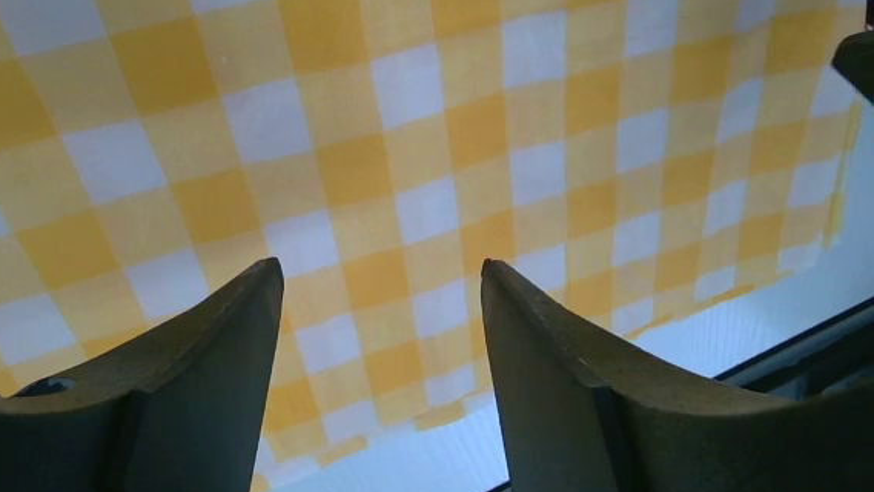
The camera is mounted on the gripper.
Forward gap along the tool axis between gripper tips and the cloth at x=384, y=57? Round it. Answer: Roughly 8 centimetres.
